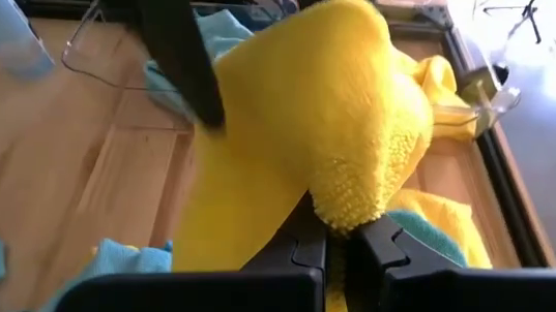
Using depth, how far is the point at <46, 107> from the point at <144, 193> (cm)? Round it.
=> 20 centimeters.
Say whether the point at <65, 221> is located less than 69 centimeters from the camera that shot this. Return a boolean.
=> True
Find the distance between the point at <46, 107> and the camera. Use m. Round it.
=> 0.47 meters.
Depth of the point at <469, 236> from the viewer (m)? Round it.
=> 0.35 meters.
